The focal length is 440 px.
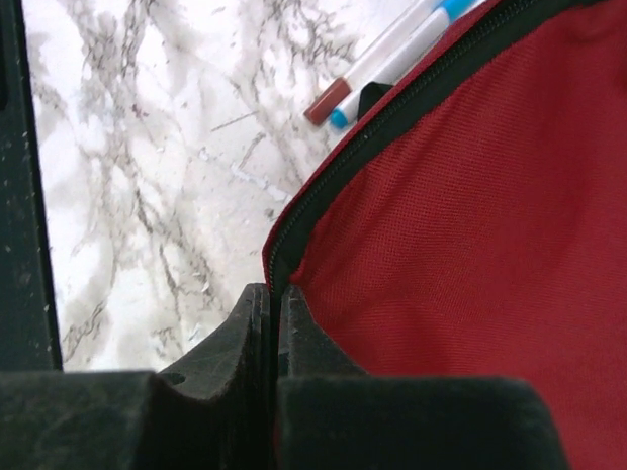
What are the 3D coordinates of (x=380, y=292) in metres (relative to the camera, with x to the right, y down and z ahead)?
(0.028, 0.024, 0.188)

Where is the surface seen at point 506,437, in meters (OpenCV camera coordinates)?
(0.013, 0.014, 0.031)

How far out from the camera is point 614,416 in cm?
18.7

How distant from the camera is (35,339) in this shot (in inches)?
10.41

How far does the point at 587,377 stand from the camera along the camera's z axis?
0.189 m

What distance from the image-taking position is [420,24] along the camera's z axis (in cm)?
27.1

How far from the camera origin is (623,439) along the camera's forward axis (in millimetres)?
186

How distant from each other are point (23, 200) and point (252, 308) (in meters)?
0.252

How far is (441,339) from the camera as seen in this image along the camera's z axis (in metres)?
0.195

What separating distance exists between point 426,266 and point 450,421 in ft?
0.530

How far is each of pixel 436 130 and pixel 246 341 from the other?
0.119m

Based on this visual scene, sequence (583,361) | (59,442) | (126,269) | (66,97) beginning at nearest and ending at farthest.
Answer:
1. (59,442)
2. (583,361)
3. (126,269)
4. (66,97)

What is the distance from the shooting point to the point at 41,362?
261 mm

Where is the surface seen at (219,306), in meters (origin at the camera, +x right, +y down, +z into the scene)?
(-0.055, 0.042, 0.254)

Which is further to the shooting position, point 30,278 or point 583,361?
point 30,278

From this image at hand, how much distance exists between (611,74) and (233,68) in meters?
0.206

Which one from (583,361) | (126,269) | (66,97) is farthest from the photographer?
(66,97)

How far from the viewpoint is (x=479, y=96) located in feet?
0.570

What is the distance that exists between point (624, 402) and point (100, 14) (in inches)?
15.04

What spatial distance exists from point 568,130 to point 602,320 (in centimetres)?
8.2

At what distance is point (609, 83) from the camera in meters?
0.190

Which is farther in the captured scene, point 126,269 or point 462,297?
point 126,269

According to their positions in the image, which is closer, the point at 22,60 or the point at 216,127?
the point at 216,127
